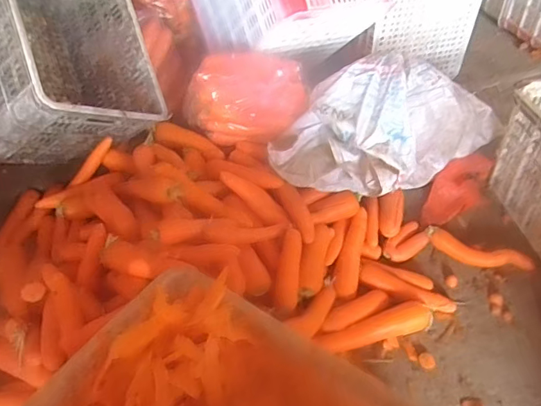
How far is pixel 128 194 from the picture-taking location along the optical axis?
1.159 meters

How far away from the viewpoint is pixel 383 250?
1.158 metres

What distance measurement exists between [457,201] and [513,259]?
228 mm

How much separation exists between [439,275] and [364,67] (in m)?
0.541

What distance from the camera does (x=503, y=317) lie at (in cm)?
106.5

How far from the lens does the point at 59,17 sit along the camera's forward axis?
1.588 m

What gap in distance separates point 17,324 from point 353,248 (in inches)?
28.56

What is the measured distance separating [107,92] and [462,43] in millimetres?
1230

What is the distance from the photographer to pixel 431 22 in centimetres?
160.9

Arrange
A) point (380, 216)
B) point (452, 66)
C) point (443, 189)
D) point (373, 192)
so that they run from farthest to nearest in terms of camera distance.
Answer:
point (452, 66), point (443, 189), point (380, 216), point (373, 192)

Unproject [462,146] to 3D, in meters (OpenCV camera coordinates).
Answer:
(0.546, -0.162, 1.374)

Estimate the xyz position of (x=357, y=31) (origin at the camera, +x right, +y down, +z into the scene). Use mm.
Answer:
(275, -545, 1534)

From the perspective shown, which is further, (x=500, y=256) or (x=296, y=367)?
(x=500, y=256)

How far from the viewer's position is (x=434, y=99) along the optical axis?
1.258 metres

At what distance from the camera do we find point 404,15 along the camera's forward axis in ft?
5.074

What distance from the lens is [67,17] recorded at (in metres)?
1.591

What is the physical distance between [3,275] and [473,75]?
1.685m

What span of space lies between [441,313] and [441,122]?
516mm

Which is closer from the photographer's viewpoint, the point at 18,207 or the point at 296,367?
the point at 296,367

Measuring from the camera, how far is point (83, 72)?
4.870ft

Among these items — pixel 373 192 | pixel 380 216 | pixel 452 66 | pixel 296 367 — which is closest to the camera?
pixel 296 367

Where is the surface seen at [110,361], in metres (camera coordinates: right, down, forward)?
(-0.217, 0.216, 0.657)
